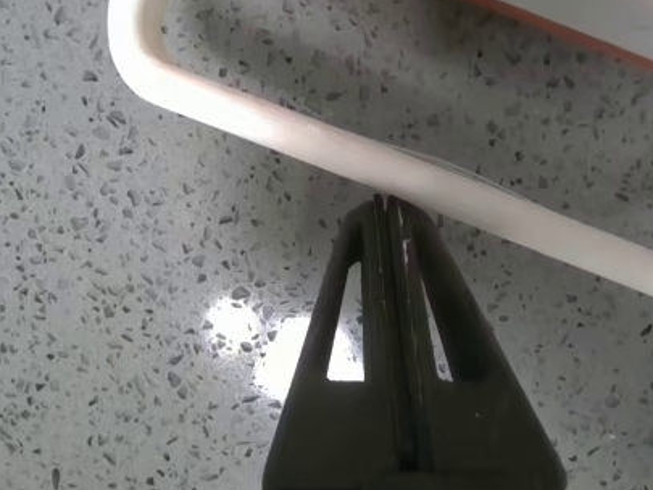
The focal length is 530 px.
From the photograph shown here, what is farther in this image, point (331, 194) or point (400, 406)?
point (331, 194)

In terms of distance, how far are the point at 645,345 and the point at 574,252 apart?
2.85 inches

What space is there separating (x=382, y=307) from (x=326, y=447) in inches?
1.02

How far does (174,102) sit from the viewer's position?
0.11 metres

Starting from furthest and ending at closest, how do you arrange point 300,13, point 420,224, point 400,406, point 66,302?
point 66,302 > point 300,13 > point 420,224 > point 400,406

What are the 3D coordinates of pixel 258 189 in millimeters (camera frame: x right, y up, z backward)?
(-20, 17, -157)

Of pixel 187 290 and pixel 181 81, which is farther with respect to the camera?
pixel 187 290

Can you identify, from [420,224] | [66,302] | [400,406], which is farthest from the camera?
[66,302]

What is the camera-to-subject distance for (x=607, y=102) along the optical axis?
14.5 cm

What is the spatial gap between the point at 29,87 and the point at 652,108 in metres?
0.18

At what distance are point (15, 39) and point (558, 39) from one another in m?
0.16

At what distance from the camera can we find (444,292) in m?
0.09

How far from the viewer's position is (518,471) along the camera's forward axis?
0.06m

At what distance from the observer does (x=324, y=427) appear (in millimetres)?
69

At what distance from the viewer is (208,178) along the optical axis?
0.16 m

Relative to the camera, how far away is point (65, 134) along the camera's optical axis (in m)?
0.16

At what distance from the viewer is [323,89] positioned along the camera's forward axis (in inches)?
5.90

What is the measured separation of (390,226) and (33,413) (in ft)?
0.47

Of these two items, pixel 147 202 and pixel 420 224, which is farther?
pixel 147 202

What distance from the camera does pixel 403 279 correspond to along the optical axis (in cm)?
8.9

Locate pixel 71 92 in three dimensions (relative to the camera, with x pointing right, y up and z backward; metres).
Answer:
(-0.075, 0.045, -0.156)

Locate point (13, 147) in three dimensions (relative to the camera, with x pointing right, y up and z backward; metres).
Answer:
(-0.094, 0.030, -0.160)

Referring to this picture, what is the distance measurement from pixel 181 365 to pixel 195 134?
72mm
